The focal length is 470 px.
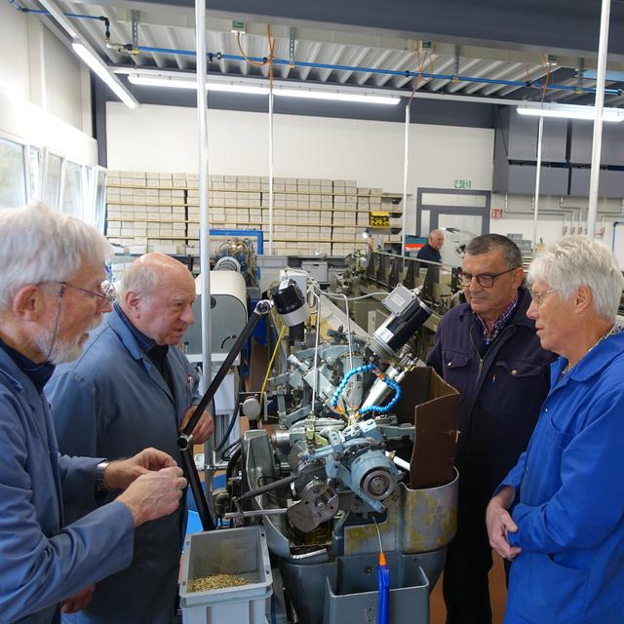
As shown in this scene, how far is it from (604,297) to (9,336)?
49.3 inches

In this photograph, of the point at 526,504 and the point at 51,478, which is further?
the point at 526,504

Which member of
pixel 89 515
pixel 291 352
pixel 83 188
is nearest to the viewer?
pixel 89 515

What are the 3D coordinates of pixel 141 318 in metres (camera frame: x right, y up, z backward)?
(-0.50, -0.02, -1.38)

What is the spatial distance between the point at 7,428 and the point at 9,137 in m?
4.66

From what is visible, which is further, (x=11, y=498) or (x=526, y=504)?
(x=526, y=504)

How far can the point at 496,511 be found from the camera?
4.09ft

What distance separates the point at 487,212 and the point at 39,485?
8948 mm

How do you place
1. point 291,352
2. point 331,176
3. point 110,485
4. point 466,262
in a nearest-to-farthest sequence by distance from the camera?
1. point 110,485
2. point 466,262
3. point 291,352
4. point 331,176

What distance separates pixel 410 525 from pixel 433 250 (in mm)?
5249

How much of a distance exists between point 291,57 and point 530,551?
5417 mm

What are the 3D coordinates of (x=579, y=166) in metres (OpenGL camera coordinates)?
(4.77, 2.60, -8.34)

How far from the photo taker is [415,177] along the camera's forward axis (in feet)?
27.8

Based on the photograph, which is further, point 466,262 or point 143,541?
point 466,262

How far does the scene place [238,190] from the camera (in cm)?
736

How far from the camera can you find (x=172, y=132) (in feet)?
25.4

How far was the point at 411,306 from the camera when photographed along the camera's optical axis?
1.36 meters

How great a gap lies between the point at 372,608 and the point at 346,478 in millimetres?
314

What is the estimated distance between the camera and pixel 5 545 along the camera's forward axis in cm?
73

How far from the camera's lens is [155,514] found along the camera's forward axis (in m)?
0.97

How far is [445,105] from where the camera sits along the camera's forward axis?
8.41 metres

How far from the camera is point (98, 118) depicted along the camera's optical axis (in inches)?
298

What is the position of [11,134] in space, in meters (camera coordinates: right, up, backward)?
(-2.85, 1.68, -4.43)
